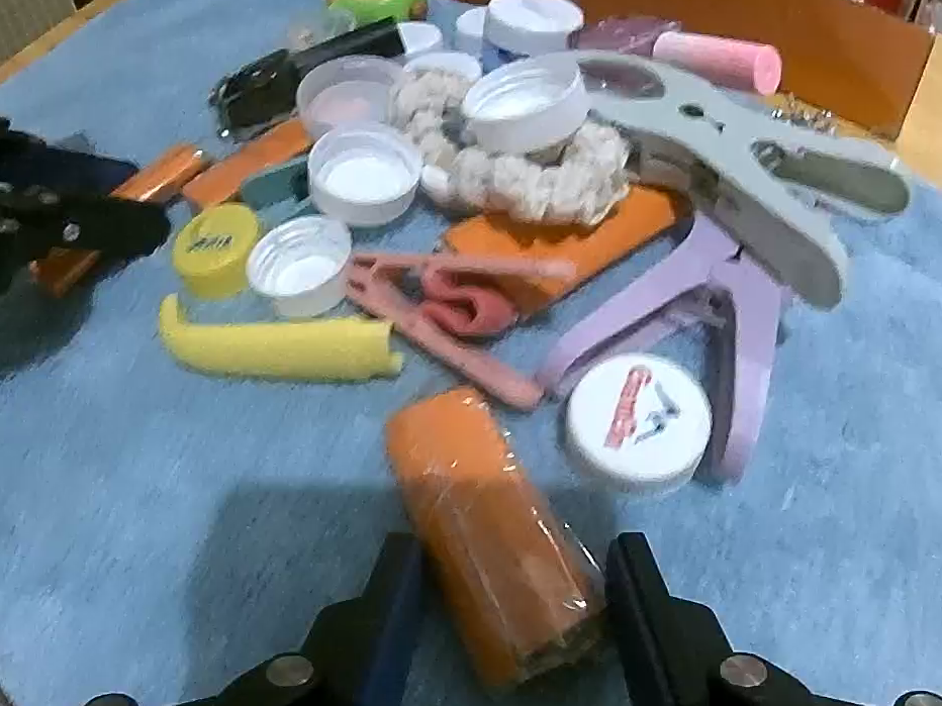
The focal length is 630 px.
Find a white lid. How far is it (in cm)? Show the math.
Pixel: (636, 416)
Edge pixels: (570, 396), (706, 450)
Span in the image = sqrt((706 - 570)**2 + (450 - 396)**2) = 146 px
Physical span ~ 3.1 cm
Distance = focal length * physical span / span in the image = 630 * 3.1 / 146 = 13.4 cm
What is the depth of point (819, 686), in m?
0.11
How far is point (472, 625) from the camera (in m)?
0.11
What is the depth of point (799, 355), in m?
0.15
